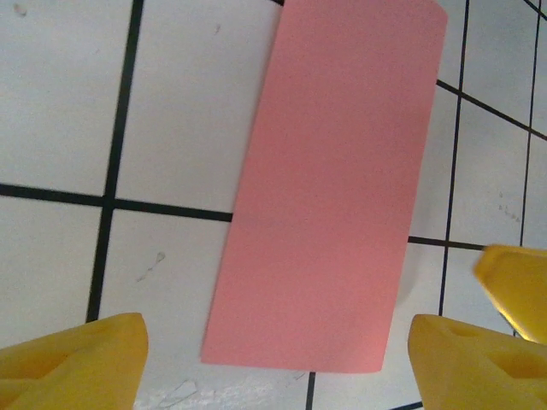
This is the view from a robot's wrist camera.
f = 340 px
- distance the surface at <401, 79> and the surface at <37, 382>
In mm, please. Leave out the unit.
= 206
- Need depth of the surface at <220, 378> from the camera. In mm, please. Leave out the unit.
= 140
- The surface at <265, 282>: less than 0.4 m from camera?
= Yes
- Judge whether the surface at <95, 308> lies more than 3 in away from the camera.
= Yes
